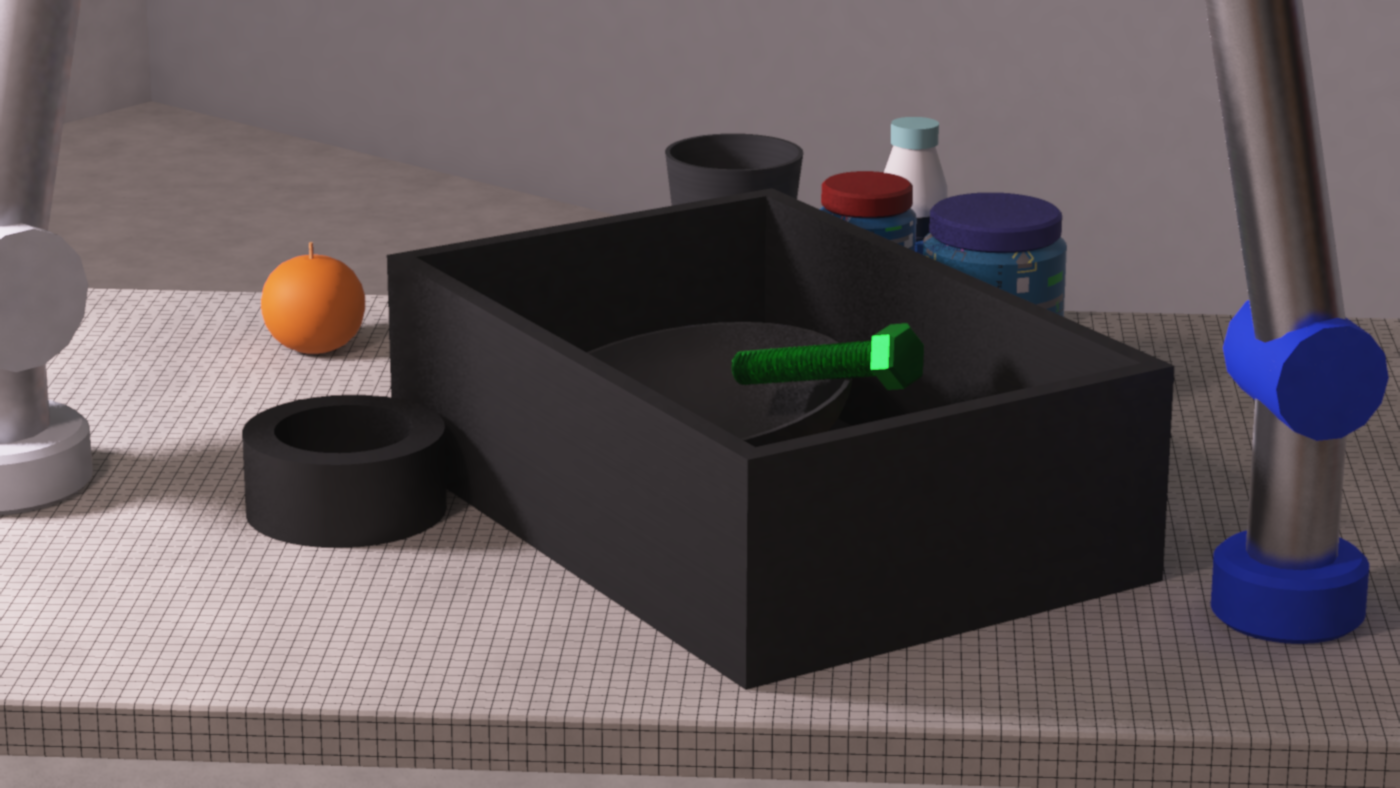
**Question:** Estimate depth: the bolt at pixel [838, 361].
**Answer:** 1.81 metres.

**Question:** Looking at this photo, what's the depth of the spot at [1067, 756]?
**Answer:** 1.57 metres.

**Question:** Is the camera more than 3.2 metres away from the spot at [488, 455]? Reply YES or NO.
**Answer:** NO.

**Question:** Camera distance of the spot at [652, 671]?
**Answer:** 1.63 metres.

**Question:** At what distance from the camera does the spot at [667, 448] appear?
**Answer:** 1.63 metres.

**Question:** distance from camera to the spot at [258, 500]?
**Answer:** 1.79 metres.

**Question:** From this vantage point, how far off is the spot at [47, 296]?
**Answer:** 1.80 metres.

